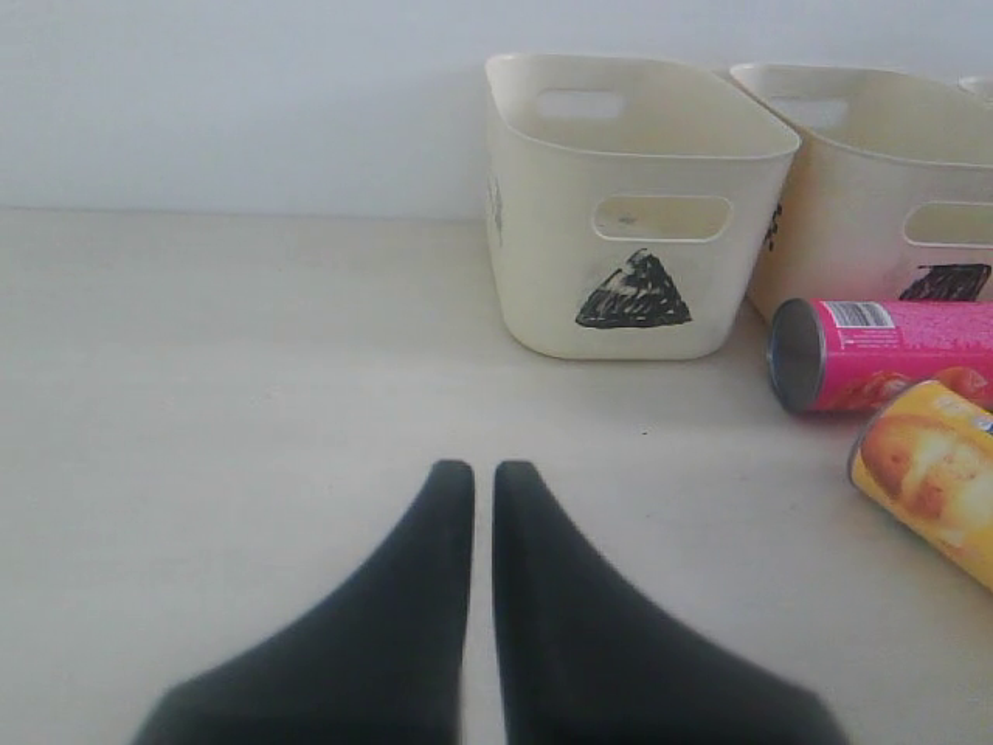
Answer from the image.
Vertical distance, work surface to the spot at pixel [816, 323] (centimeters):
6.1
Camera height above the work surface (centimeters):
27.1
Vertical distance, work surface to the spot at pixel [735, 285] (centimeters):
5.4
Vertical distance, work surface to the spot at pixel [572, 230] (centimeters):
9.6
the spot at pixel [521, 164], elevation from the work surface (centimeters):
12.8
